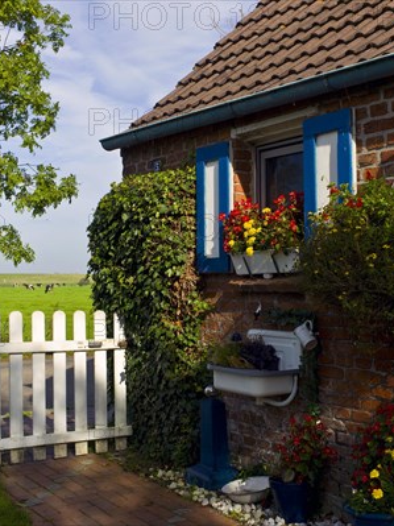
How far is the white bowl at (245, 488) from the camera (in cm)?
518.2
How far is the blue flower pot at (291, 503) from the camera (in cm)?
480.1
